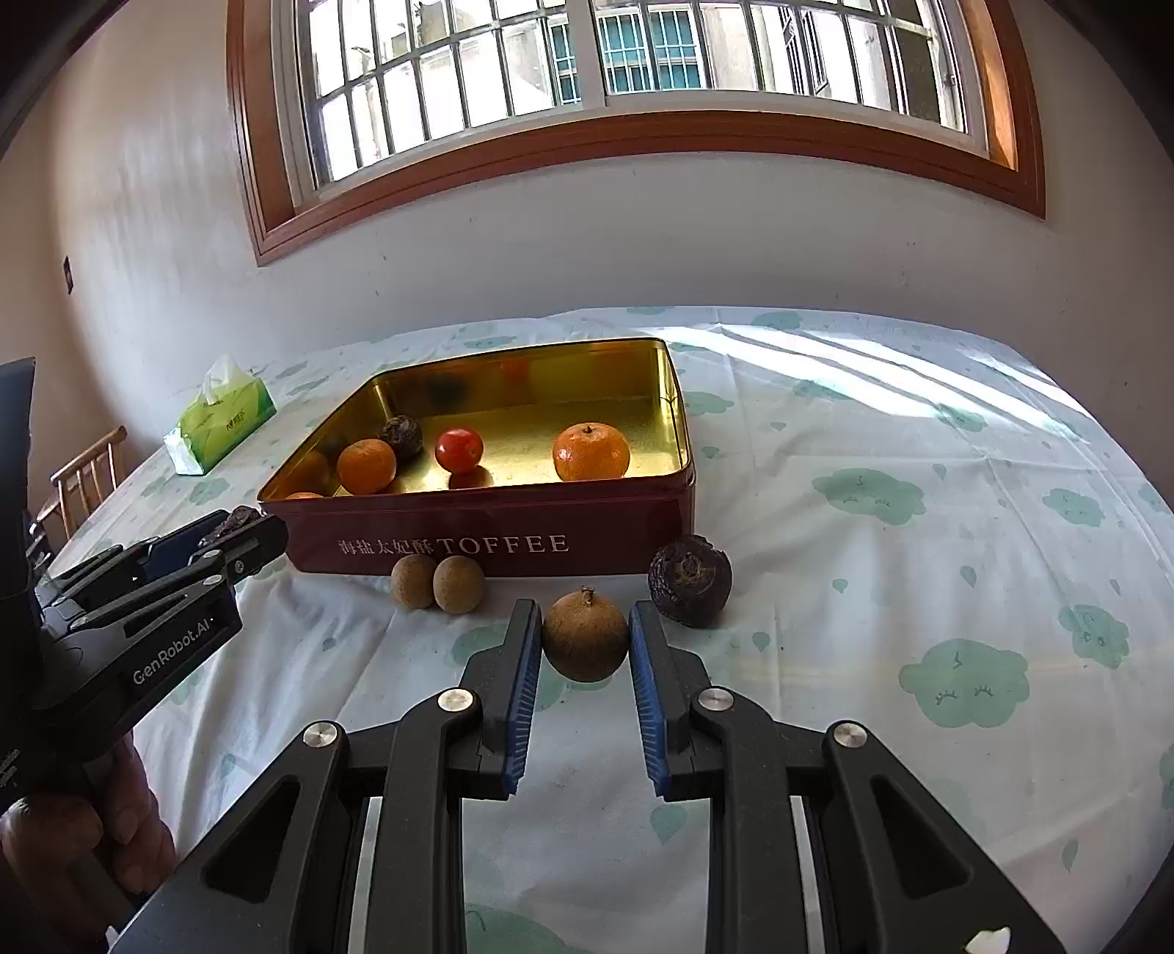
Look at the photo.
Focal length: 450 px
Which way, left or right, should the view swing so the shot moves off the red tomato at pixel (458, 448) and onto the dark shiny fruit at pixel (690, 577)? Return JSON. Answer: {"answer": "right"}
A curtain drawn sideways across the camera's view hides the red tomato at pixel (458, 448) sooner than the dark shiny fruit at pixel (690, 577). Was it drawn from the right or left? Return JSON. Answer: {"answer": "left"}
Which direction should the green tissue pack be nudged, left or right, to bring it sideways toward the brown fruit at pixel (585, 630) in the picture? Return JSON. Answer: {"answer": "right"}
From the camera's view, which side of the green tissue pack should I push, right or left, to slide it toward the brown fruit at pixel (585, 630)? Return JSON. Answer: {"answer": "left"}
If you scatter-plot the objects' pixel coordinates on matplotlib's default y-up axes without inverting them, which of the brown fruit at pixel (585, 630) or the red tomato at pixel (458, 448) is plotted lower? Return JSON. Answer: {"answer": "the red tomato"}
